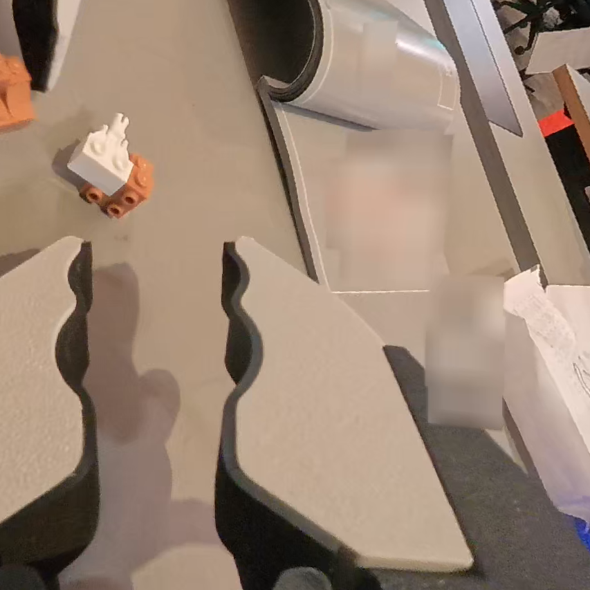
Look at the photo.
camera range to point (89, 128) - 0.172 metres
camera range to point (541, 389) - 0.331 metres
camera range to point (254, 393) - 0.085 metres
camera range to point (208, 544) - 0.161 metres
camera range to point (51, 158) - 0.156 metres
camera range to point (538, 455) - 0.338 metres
